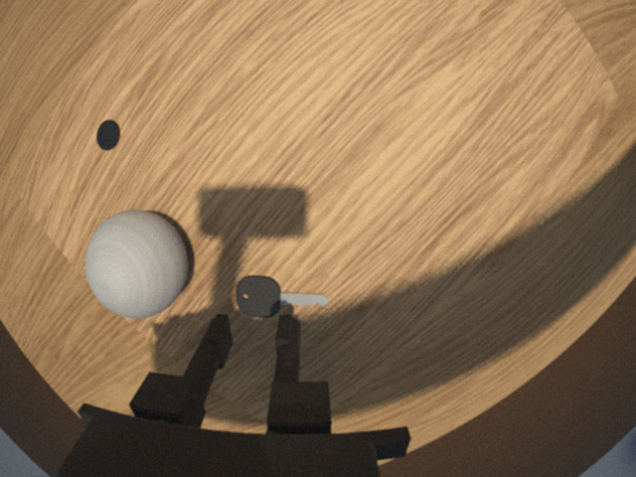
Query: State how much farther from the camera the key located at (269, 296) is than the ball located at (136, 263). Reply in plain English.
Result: Subtracting the depth of the ball located at (136, 263) from that of the key located at (269, 296) gives 56 mm.
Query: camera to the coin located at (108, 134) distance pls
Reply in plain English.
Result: The z-distance from the camera to the coin located at (108, 134) is 142 mm.
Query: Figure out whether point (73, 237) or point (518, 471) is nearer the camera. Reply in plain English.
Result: Of the two, point (518, 471) and point (73, 237), the one nearest the camera is point (73, 237).
